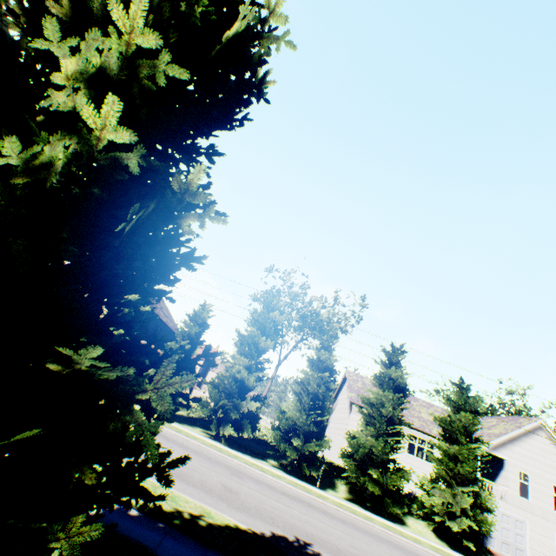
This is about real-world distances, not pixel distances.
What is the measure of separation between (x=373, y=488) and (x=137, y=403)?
1942 centimetres

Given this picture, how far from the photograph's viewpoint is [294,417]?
20.2 metres

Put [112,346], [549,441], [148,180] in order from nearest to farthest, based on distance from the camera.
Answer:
1. [112,346]
2. [148,180]
3. [549,441]

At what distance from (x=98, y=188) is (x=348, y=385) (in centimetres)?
3488

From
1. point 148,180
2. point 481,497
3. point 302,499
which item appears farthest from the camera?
point 481,497

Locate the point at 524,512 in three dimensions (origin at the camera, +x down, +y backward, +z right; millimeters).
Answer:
(19133, -22719, 20127)

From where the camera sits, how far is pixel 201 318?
2305 centimetres

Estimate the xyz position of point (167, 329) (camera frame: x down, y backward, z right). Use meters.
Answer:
(7.45, -40.06, -15.96)

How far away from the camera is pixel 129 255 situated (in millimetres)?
3070

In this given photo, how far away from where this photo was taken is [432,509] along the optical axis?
18.7 meters

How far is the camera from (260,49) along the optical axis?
3713 mm

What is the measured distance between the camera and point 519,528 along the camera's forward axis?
22.3 meters

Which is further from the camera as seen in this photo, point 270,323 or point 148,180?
point 270,323

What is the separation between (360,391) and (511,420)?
14.4m

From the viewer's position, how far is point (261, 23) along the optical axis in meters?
3.56

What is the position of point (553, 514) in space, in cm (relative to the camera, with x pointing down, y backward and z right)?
(1937, -2275, 2257)

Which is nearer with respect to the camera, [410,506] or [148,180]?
[148,180]

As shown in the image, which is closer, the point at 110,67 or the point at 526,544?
the point at 110,67

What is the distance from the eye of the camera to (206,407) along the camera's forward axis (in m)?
20.2

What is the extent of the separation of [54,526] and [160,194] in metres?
3.20

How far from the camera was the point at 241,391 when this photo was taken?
2098cm

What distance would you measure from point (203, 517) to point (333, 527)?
7039mm

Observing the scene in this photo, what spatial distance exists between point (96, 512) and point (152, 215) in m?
2.92
